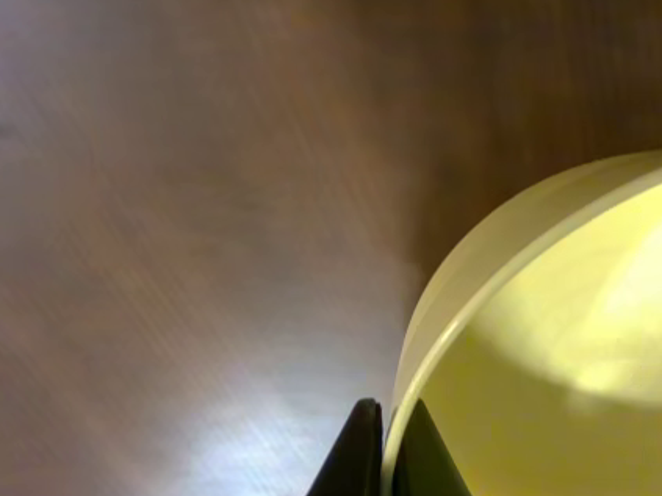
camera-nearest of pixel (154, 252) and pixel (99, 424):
Pixel (154, 252).
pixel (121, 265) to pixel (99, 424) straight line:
4.7 cm.
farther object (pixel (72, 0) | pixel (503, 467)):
Pixel (503, 467).
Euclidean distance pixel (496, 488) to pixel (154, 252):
10.0 cm.
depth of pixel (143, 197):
11.1 cm.
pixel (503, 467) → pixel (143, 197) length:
10.6 cm.
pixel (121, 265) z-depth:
11.8 cm.
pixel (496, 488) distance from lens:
12.3 cm.
